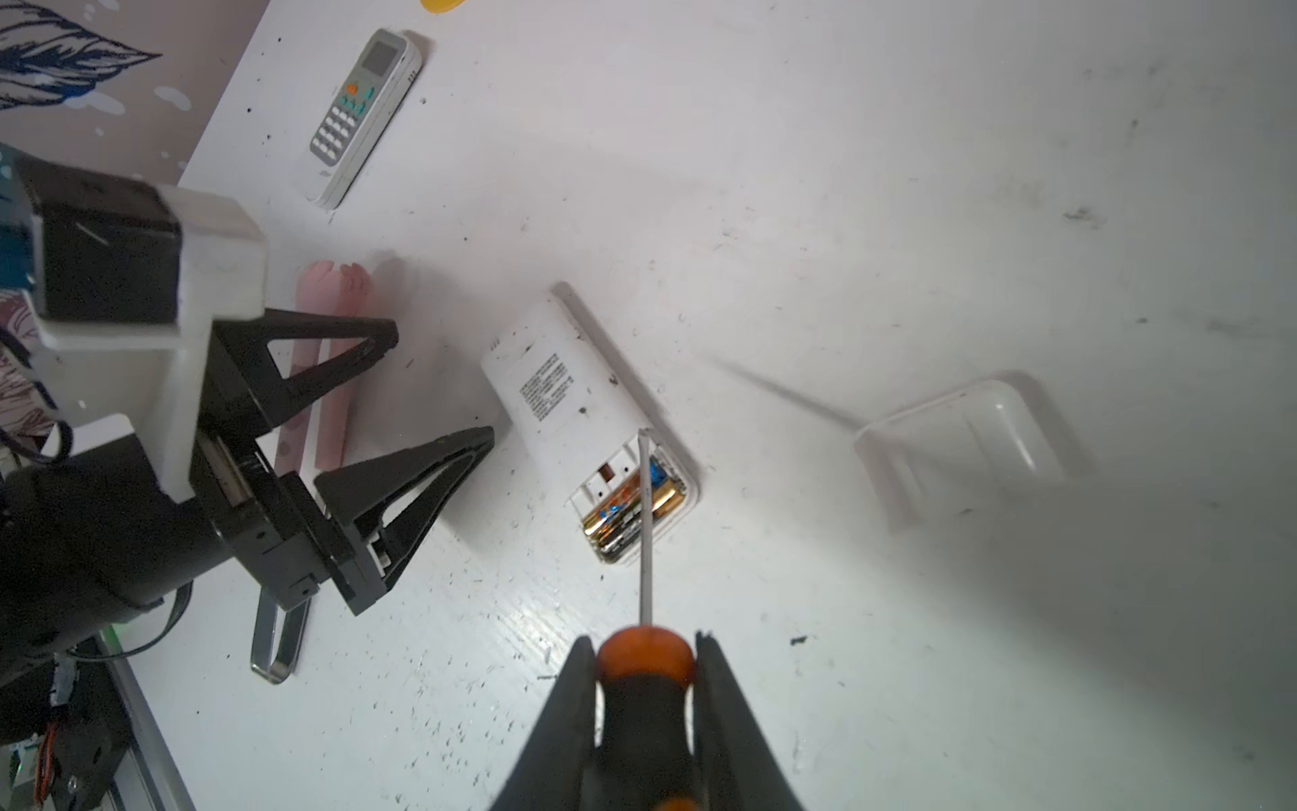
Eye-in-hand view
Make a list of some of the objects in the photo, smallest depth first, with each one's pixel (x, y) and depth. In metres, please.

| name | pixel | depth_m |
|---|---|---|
| white plastic battery cover | [980, 446] | 0.162 |
| white plastic battery cover | [571, 413] | 0.210 |
| white remote control | [364, 105] | 0.335 |

